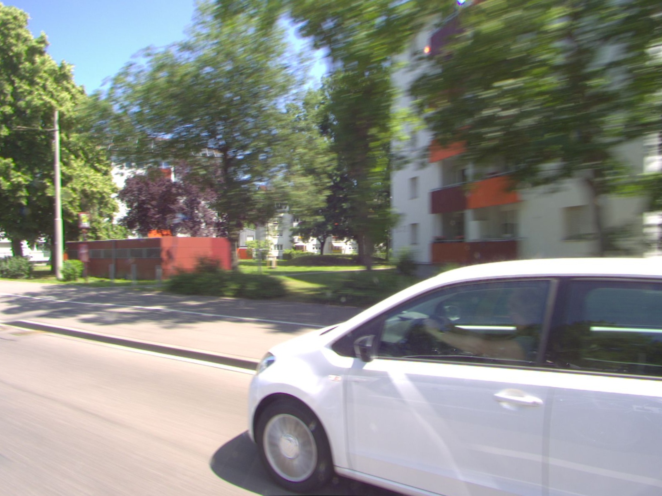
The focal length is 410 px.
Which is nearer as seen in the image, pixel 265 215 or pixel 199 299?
pixel 199 299

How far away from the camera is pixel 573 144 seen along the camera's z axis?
292 inches

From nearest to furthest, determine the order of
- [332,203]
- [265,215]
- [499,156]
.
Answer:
[499,156] < [265,215] < [332,203]

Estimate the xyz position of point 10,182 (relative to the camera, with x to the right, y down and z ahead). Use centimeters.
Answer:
(-1924, -376, 2376)

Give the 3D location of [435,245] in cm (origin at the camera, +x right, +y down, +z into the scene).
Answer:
(554, -13, 2181)

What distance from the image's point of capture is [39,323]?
27.9ft

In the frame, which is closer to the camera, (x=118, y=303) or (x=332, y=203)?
(x=118, y=303)

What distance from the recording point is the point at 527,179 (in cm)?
835

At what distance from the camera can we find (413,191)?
80.8 ft

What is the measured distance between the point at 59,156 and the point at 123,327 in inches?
878

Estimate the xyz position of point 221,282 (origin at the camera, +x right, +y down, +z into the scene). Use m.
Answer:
(-3.57, 1.07, 13.01)

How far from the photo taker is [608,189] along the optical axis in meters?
10.0

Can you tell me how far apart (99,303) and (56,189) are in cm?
1853

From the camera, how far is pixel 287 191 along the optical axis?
15.4 metres

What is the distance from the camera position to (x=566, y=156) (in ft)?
31.2

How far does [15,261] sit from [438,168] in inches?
1028

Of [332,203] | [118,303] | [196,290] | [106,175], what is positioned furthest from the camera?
[332,203]

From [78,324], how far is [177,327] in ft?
7.31

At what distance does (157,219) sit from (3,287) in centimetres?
1941

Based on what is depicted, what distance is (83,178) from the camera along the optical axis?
2753cm

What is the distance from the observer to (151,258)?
21.5 metres

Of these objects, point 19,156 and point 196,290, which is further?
point 19,156

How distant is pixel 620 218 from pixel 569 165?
7033mm
